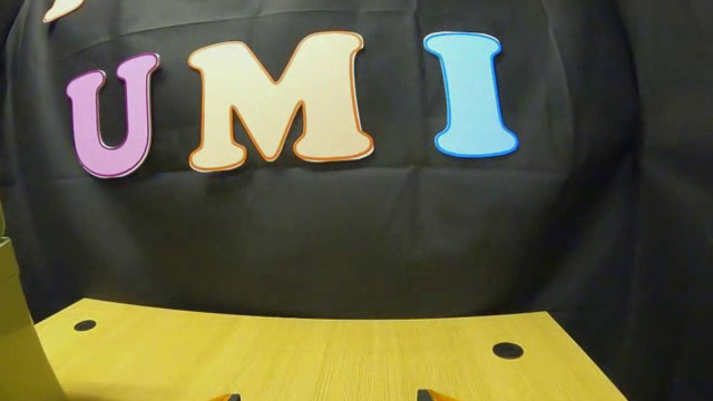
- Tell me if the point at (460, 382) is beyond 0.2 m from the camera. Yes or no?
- Yes.
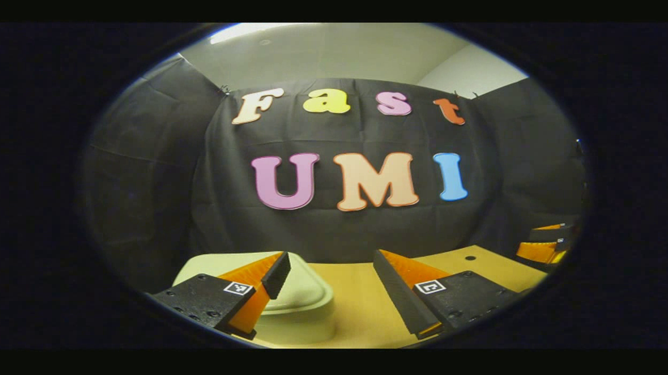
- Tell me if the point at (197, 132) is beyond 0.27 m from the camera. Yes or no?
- Yes.
